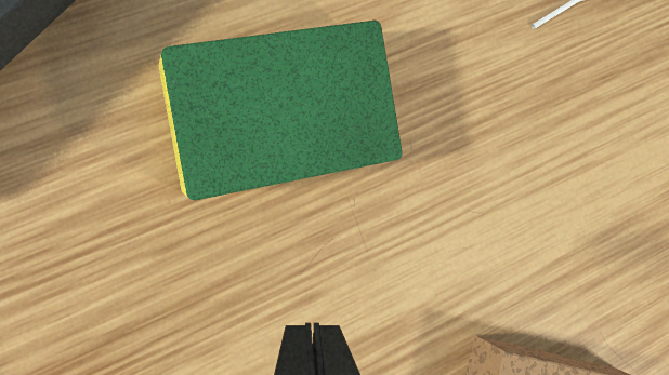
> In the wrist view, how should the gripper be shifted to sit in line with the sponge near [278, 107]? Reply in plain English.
Just 10 mm left and 41 mm up.
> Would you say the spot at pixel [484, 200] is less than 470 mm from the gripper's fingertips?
yes
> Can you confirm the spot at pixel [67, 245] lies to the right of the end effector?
no
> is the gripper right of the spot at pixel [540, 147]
no
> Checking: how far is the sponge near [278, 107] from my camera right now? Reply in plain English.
It's 253 mm away.
